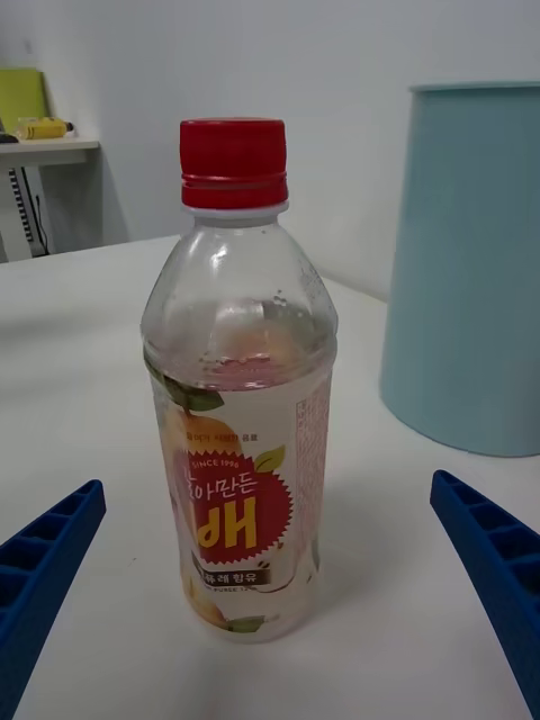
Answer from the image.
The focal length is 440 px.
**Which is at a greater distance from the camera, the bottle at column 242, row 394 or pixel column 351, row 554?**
Pixel column 351, row 554 is further away.

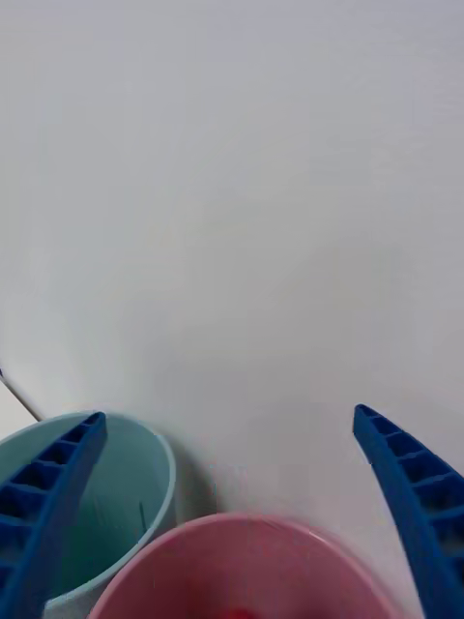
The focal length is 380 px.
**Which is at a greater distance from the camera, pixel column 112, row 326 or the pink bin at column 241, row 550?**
Pixel column 112, row 326 is further away.

